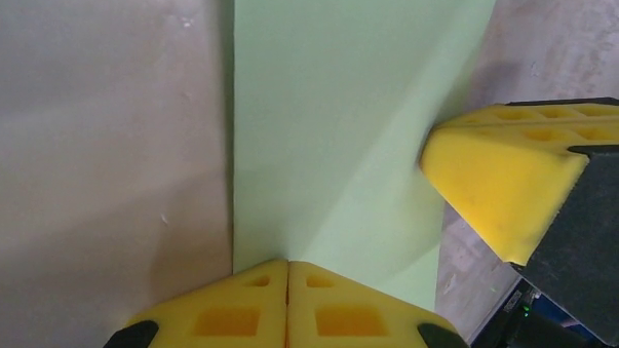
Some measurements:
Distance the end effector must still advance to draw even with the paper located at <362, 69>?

Around 0.017m

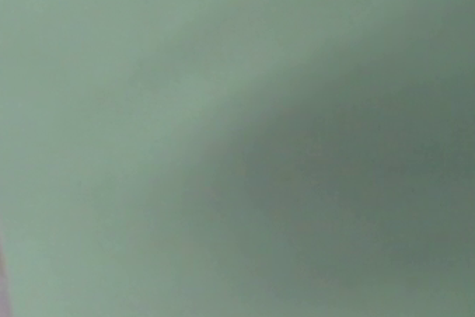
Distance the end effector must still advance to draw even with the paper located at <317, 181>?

Around 0.049m

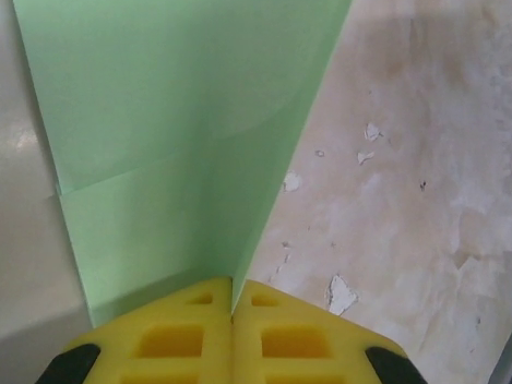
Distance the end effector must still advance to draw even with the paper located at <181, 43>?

Around 0.030m

